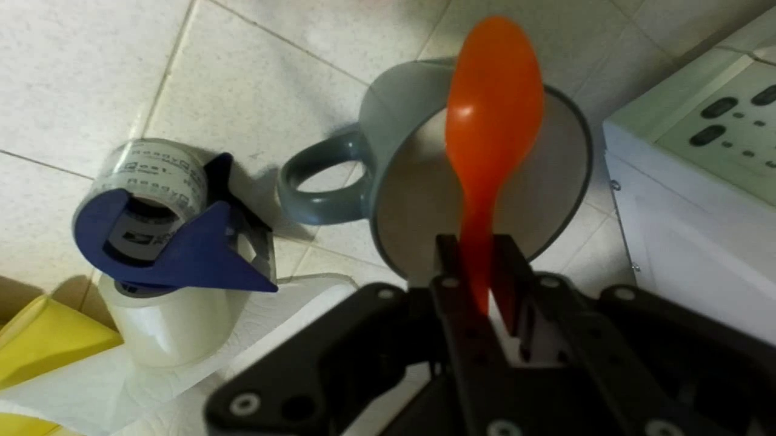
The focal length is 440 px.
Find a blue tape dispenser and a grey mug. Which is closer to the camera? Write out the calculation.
Blue tape dispenser: pixel (133, 237), depth ≈ 21.7 cm
Grey mug: pixel (402, 195), depth ≈ 17.2 cm
Comparison: 17.2 < 21.7
Closer: grey mug
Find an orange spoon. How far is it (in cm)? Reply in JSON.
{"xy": [497, 89], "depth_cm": 13.7}
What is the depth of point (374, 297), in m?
0.118
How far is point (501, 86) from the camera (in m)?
0.137
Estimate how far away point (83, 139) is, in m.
0.216
